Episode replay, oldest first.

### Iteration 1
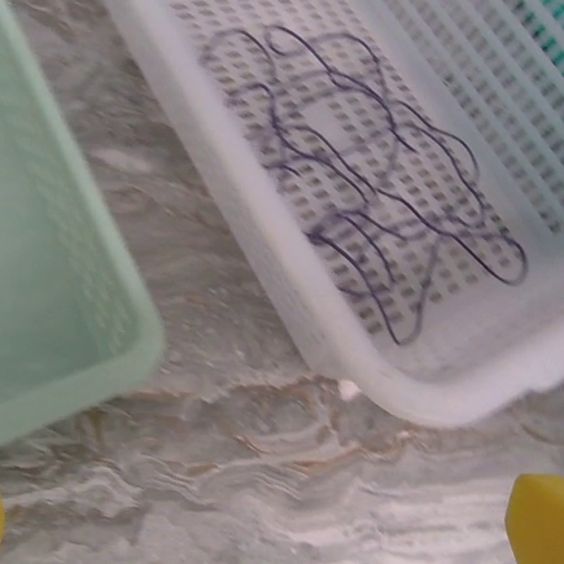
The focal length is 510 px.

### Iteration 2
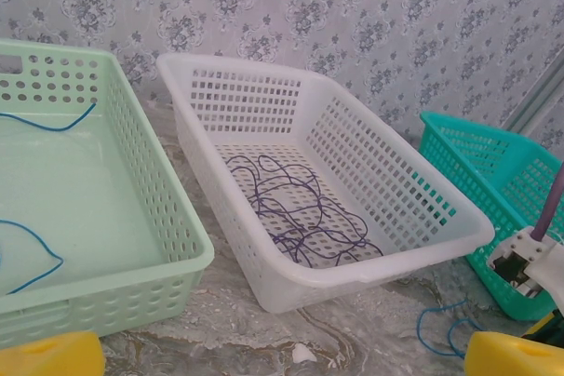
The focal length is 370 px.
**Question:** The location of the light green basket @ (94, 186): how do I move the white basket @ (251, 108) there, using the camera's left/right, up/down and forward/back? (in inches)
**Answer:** left: 6.0 / down: 4.5 / back: 4.6

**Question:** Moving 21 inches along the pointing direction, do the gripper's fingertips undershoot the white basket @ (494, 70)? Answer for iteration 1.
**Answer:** No

